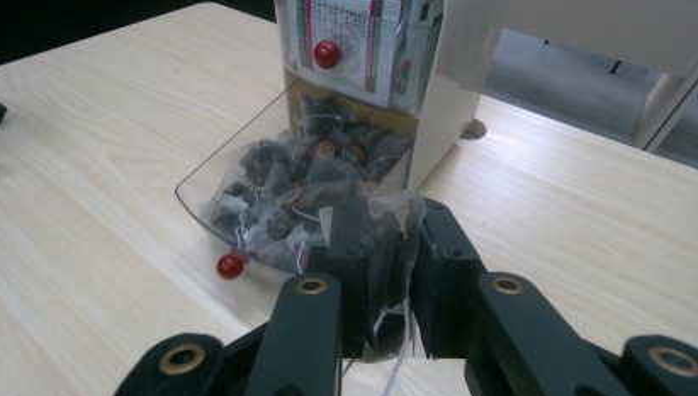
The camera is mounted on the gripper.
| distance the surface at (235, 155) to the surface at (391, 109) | 5.0 inches |
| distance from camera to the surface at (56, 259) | 11.3 inches |
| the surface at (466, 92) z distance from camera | 12.6 inches |
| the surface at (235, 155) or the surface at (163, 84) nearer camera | the surface at (235, 155) |
